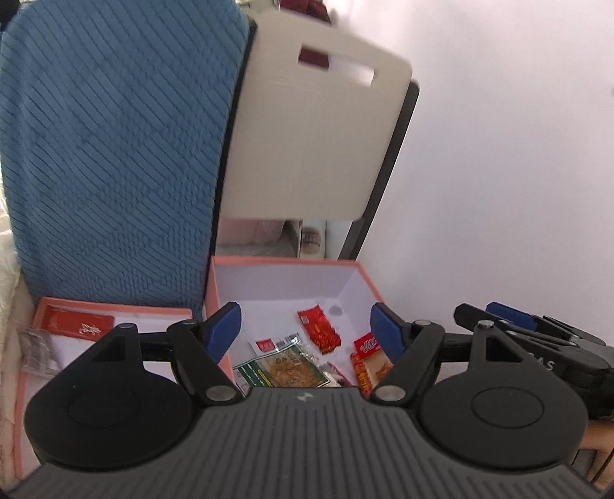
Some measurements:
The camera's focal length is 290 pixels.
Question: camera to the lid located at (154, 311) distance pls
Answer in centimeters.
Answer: 45.7 centimeters

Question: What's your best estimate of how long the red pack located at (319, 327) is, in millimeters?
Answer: 98 millimeters

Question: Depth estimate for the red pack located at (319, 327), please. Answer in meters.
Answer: 0.539 meters

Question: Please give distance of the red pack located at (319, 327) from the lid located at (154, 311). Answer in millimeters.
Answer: 316 millimeters

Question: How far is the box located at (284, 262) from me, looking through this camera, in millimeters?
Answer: 518 millimeters

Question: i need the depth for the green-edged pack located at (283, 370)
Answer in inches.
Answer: 17.4 inches

